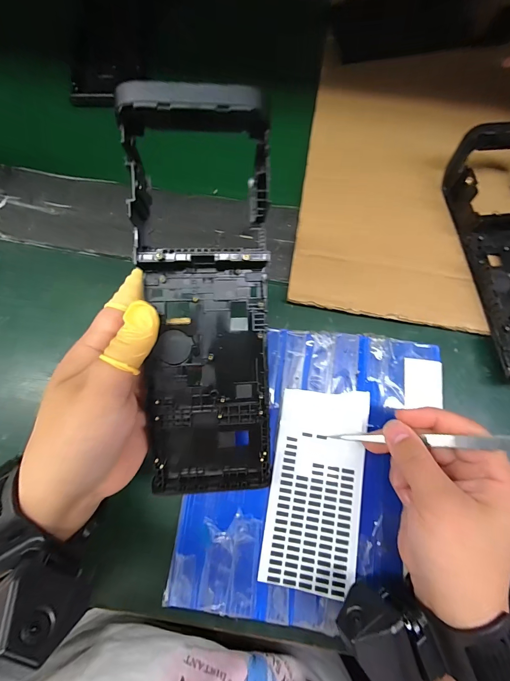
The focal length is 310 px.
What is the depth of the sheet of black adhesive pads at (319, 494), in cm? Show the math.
Edges: (333, 394), (305, 593)
Physical span ≈ 14.6 cm
Span in pixels = √((333 - 305)² + (593 - 394)²) = 201 px
Distance from the camera = focal length × physical span / span in pixels = 310 × 14.6 / 201 = 22.5 cm
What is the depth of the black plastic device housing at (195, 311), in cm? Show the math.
Edges: (188, 84), (195, 494)
Physical span ≈ 24.4 cm
Span in pixels = √((195 - 188)² + (494 - 84)²) = 410 px
Distance from the camera = focal length × physical span / span in pixels = 310 × 24.4 / 410 = 18.4 cm
